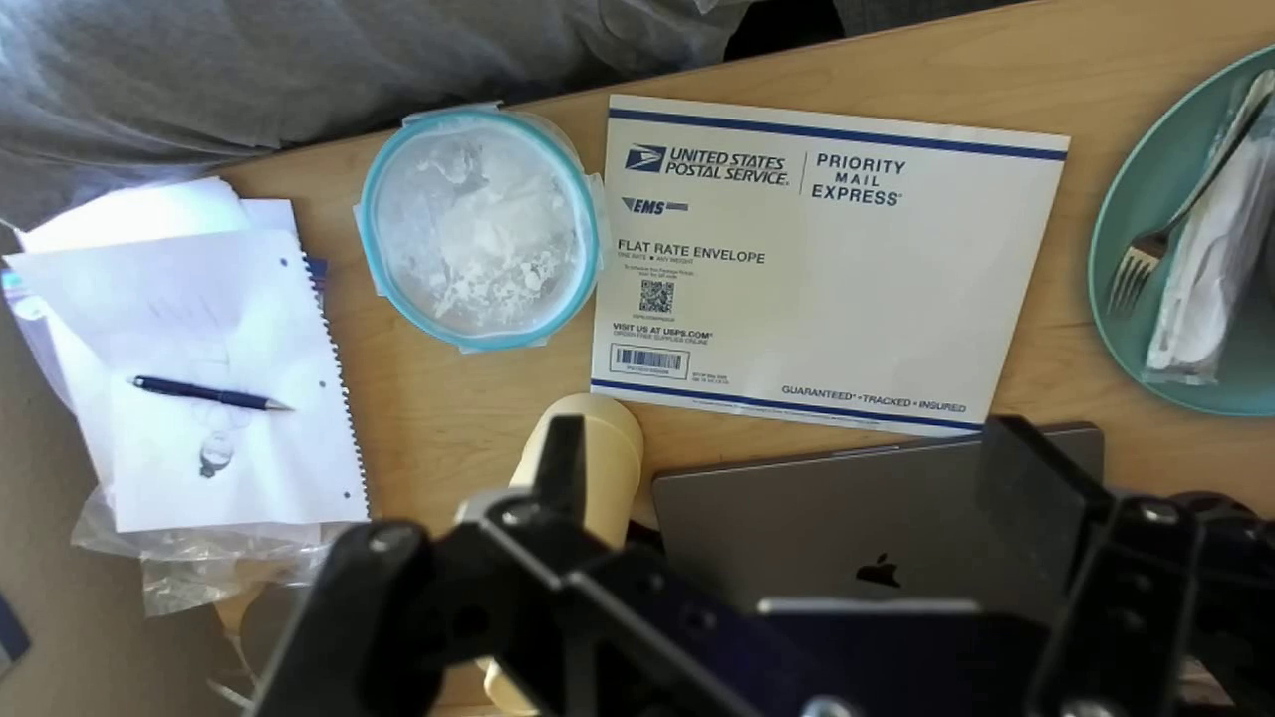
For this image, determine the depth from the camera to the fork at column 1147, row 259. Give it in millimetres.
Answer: Roughly 505 mm.
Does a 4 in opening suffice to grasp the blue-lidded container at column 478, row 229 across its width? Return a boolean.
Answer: False
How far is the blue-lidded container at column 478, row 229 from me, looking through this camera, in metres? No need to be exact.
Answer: It's 0.48 m away.
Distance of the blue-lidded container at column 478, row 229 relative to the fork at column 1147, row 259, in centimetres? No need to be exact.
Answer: ~46 cm
